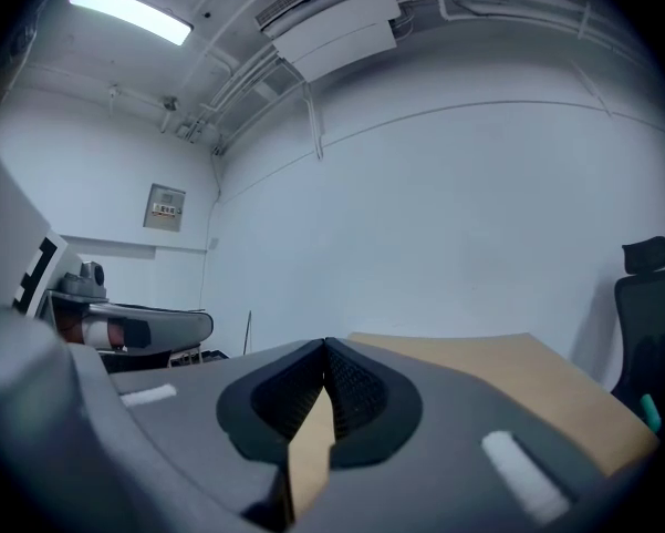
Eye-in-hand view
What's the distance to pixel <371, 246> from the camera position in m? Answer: 0.94
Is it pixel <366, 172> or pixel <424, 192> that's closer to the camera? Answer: pixel <424, 192>
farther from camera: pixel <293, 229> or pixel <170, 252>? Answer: pixel <170, 252>
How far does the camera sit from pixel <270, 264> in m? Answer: 1.31
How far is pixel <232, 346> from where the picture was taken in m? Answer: 1.58
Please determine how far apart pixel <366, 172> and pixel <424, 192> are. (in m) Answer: 0.37
